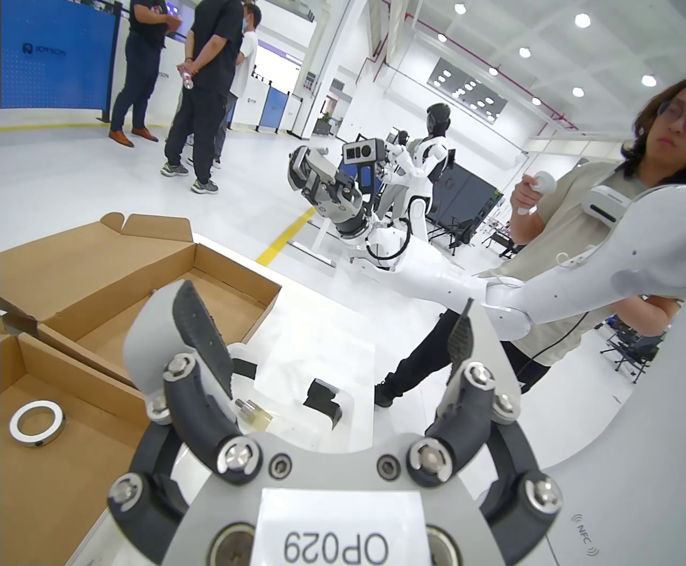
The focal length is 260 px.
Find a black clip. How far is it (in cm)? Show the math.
Location: (324, 402)
Edges: (309, 388), (342, 413)
Apparent span = sqrt((342 - 309)^2 + (413 - 388)^2) = 41 px
Actual span: about 6.4 cm
Distance = focal length * actual span / apparent span = 260 * 6.4 / 41 = 40.6 cm
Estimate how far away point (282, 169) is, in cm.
406.5
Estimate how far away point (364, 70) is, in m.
5.699
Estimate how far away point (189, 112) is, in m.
2.017
